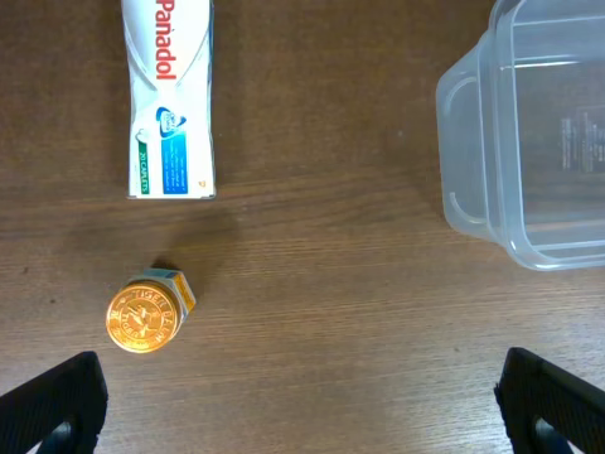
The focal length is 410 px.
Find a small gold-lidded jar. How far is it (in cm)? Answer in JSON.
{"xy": [151, 304], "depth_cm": 22.1}
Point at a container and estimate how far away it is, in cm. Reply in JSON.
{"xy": [572, 100], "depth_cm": 28.9}
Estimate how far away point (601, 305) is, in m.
0.30
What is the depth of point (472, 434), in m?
0.30
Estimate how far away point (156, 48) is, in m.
0.23
